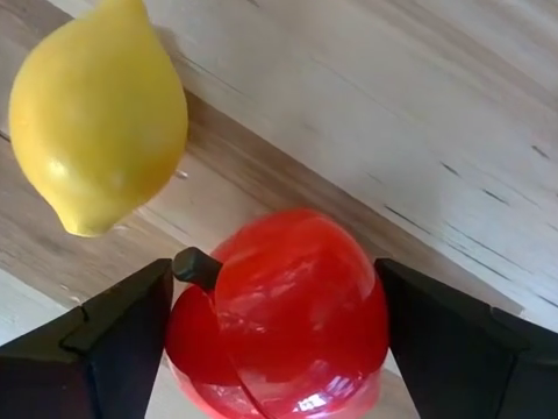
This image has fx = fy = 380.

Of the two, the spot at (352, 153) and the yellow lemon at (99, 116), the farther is the spot at (352, 153).
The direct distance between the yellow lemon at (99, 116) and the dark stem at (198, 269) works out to 4 cm.
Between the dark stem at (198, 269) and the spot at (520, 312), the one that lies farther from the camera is the spot at (520, 312).
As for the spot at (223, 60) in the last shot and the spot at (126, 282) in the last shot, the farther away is the spot at (223, 60) in the last shot.
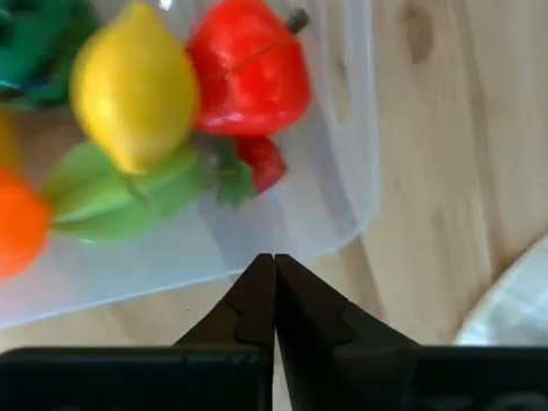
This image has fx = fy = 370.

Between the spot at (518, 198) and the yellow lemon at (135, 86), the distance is 26 cm.
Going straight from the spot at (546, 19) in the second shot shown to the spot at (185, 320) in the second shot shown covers 28 cm.
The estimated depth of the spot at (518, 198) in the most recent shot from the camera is 27 cm.
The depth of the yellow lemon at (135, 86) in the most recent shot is 12 cm.
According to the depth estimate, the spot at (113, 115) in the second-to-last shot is 8 cm from the camera.
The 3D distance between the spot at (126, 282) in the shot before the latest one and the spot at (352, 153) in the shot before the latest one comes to 8 cm.
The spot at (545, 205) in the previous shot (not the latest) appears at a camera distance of 13 cm.
